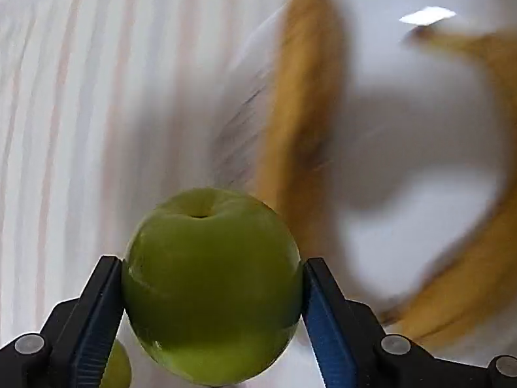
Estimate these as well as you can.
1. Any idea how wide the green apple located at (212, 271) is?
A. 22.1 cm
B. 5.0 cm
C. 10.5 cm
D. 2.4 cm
B
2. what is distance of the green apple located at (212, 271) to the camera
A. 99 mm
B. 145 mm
A
